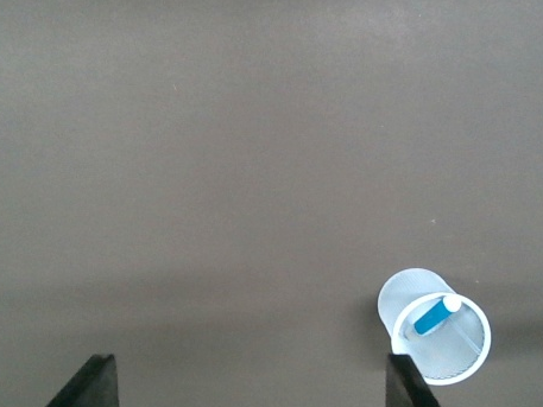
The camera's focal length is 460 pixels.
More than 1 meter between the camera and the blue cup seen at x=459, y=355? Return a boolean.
false
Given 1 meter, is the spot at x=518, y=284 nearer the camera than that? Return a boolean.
true
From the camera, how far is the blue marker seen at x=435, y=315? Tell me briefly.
Depth: 0.431 meters.
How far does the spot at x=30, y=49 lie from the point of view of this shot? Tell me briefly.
0.483 meters, roughly.
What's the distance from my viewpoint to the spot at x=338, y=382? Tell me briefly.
About 0.534 meters from the camera.
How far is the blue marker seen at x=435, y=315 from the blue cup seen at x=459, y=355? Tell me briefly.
Looks like 0.055 meters.
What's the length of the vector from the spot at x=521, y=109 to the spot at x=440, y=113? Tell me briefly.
It's about 0.083 meters.
